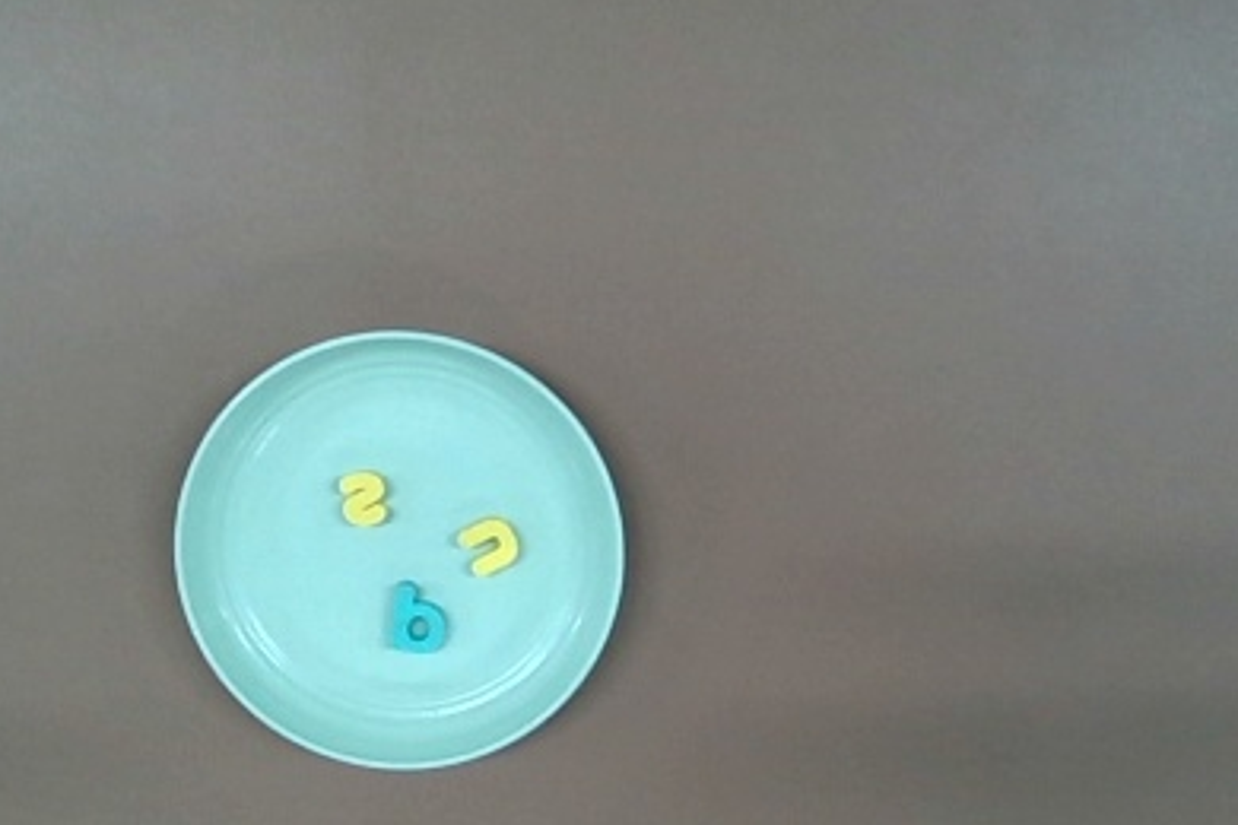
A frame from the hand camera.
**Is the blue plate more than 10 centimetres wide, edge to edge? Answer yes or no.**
Yes

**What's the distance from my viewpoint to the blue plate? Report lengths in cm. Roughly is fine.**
57

